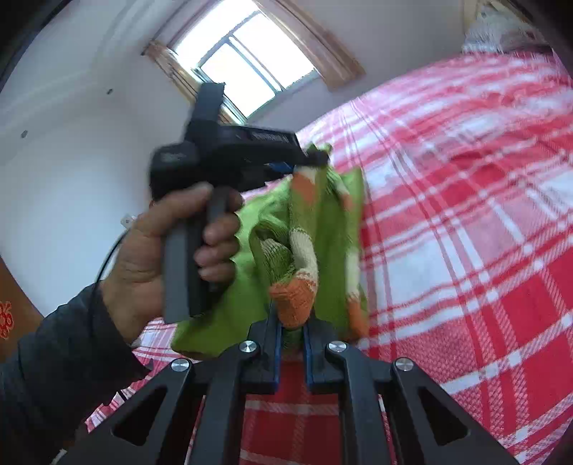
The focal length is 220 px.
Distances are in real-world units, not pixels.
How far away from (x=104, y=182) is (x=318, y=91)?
2271 millimetres

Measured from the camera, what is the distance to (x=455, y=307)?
0.096 m

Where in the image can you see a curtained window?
(251, 72)

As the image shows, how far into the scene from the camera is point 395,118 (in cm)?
36.9

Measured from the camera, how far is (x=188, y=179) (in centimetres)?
13.4

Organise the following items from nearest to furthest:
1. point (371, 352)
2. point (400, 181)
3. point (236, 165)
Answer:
point (371, 352) → point (236, 165) → point (400, 181)

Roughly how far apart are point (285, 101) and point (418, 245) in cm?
208.1

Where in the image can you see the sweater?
(322, 229)

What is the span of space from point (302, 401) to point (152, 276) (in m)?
0.136

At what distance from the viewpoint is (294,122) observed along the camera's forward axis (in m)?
1.835

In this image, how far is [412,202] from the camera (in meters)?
0.183

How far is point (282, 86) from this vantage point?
1672mm

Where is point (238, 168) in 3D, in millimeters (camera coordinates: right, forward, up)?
(-35, 144, 54)

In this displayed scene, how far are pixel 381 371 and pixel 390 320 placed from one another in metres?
0.064

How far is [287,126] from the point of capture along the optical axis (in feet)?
6.165

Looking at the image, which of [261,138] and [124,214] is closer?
[261,138]

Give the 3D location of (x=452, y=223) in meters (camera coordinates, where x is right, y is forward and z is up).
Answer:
(0.127, 0.135, 0.018)

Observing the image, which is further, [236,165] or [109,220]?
[109,220]

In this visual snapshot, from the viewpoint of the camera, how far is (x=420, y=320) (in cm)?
10.7
